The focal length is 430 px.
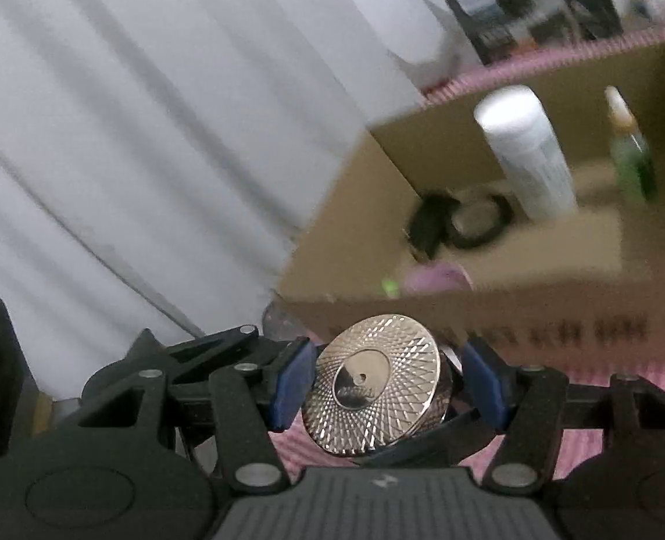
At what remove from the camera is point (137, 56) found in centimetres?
106.1

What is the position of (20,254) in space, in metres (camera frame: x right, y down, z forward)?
(-0.805, -0.027, 0.898)

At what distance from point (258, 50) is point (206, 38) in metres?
0.19

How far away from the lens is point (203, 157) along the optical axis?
124.6 centimetres

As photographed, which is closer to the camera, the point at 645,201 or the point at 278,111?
the point at 645,201

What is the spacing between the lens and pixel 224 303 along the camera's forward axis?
4.241 feet

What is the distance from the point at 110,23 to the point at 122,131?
0.34m

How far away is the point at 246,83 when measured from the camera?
1289mm

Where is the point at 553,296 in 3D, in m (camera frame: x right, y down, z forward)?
(0.100, 0.013, 0.179)

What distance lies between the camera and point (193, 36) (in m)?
1.16

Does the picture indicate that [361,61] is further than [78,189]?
Yes

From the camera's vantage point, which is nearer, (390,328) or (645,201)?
(390,328)

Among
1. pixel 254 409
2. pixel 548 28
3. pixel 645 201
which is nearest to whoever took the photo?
pixel 254 409

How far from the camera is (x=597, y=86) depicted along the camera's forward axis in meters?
0.26

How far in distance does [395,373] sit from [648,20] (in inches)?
70.01

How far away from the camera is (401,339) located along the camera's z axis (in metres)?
0.13

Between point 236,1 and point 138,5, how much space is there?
1.159ft

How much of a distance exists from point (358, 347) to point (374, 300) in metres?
0.11

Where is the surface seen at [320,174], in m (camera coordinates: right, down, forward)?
(-0.045, -0.331, 1.478)

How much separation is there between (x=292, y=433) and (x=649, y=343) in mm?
299

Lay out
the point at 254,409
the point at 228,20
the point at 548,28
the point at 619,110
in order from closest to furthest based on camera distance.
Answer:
the point at 254,409 < the point at 619,110 < the point at 548,28 < the point at 228,20

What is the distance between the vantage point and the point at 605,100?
0.27m

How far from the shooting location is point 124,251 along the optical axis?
3.552 ft
